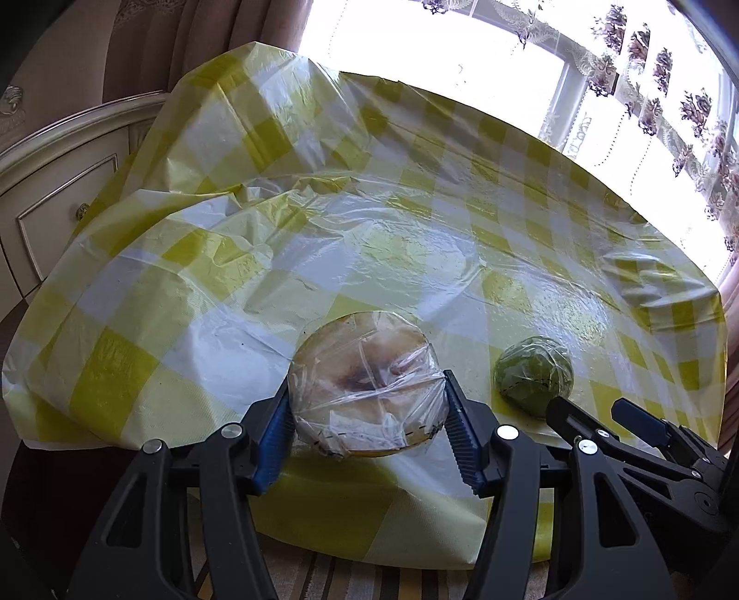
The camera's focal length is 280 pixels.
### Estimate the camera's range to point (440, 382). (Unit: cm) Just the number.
10.3

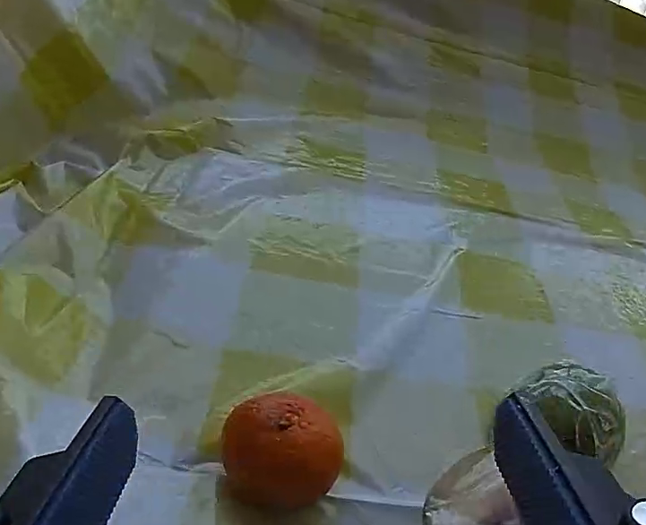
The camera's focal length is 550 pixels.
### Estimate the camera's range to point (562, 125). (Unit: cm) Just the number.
51.3

